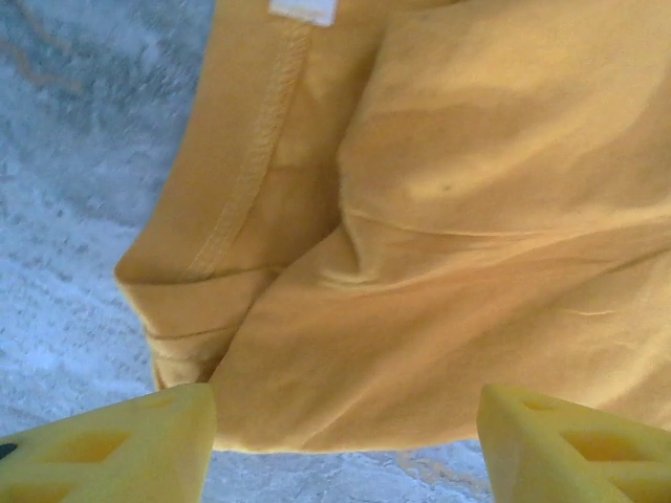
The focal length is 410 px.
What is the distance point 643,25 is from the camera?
11.2cm

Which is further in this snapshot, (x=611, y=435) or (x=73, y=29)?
(x=73, y=29)

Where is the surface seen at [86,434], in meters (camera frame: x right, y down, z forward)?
(-0.044, 0.032, 0.071)

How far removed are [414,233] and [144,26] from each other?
91 millimetres

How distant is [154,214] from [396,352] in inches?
3.30

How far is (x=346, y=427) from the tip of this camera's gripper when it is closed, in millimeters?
41

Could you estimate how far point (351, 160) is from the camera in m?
0.109

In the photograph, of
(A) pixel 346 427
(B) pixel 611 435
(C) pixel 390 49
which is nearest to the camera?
(B) pixel 611 435

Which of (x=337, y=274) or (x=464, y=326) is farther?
(x=464, y=326)

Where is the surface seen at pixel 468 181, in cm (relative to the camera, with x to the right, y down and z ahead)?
(3.5, -2.0, 11.4)

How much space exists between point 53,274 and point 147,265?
0.097 feet

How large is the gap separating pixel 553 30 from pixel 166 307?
129 mm

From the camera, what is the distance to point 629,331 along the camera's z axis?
0.138 metres

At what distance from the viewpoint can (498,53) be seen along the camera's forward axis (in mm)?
105

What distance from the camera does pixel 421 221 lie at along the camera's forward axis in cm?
11.5

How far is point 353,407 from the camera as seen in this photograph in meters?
0.128

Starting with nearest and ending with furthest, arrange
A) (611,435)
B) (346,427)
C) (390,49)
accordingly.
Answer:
(611,435) → (390,49) → (346,427)

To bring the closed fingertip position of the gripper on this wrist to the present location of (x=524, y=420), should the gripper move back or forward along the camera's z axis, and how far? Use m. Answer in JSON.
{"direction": "back", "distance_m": 0.021}

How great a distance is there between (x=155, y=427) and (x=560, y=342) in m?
0.124

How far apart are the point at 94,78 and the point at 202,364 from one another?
3.37 inches

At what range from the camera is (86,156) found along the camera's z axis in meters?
0.114

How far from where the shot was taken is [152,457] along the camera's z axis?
0.066m

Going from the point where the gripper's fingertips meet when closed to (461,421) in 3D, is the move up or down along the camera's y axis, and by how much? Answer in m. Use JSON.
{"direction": "down", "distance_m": 0.021}

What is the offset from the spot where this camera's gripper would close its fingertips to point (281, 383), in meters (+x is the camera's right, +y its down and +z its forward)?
(-0.019, 0.004, 0.030)

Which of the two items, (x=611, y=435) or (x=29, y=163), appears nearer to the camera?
(x=611, y=435)

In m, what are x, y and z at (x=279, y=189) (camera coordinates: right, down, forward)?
(-0.018, -0.018, 0.120)

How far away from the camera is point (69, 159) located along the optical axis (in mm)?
114
